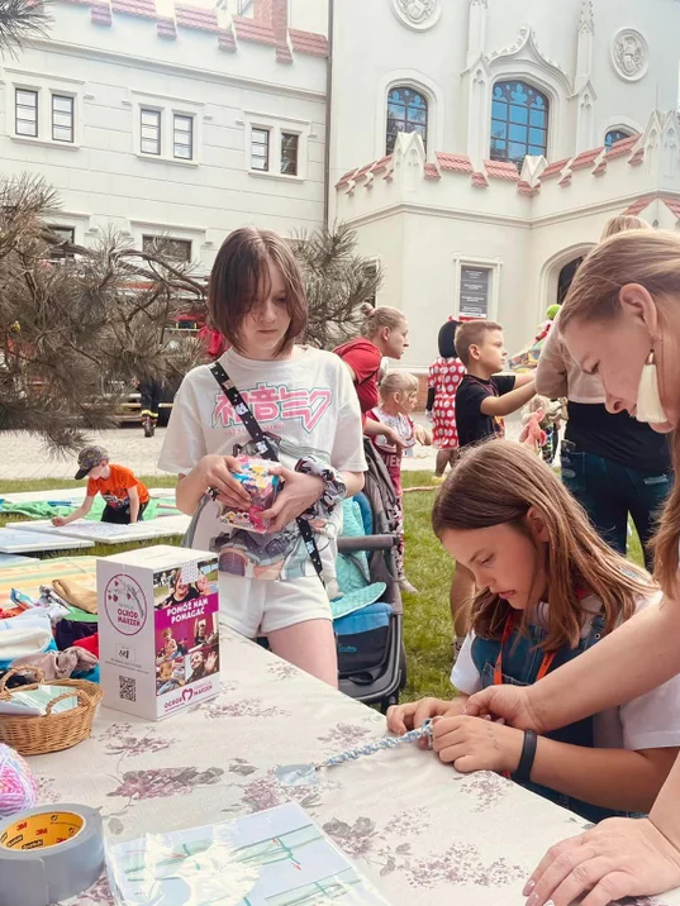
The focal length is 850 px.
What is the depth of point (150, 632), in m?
1.25
